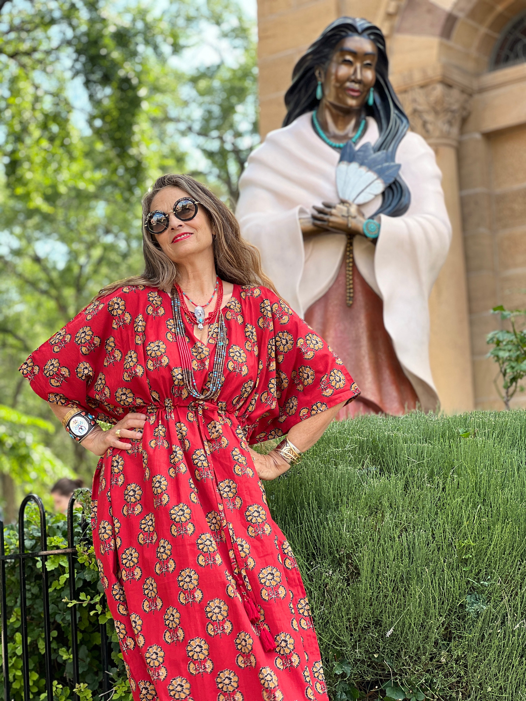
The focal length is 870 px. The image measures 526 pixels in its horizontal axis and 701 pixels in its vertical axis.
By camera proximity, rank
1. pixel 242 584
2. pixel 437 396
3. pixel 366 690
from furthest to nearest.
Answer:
pixel 437 396, pixel 366 690, pixel 242 584

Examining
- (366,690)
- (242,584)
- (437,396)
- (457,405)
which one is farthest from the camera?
(457,405)

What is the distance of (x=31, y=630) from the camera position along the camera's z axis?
405cm

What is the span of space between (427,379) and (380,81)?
6.50 ft

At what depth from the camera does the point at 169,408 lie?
2822 mm

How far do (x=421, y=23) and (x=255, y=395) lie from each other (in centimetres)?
648

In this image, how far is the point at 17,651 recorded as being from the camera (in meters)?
4.07

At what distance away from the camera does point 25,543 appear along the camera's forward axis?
418 cm

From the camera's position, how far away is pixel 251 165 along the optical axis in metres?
5.81

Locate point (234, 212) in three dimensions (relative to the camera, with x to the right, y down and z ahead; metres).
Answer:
(-0.21, -1.02, 6.44)

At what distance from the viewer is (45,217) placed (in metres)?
20.5

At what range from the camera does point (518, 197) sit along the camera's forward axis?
832 cm

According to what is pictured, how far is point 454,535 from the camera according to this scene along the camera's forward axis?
3.33m

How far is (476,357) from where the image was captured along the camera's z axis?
831cm

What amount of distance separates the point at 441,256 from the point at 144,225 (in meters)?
2.92

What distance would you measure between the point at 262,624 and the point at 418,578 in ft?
2.76

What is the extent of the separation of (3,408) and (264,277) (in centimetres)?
1101

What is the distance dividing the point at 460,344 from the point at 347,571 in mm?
5032

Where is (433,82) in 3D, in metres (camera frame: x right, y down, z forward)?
(1.59, -2.51, 8.13)

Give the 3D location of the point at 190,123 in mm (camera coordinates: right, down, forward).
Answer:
(-1756, -5475, 20953)

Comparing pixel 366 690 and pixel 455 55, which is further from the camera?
pixel 455 55

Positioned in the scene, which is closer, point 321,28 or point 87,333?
point 87,333

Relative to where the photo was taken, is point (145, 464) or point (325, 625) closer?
point (145, 464)
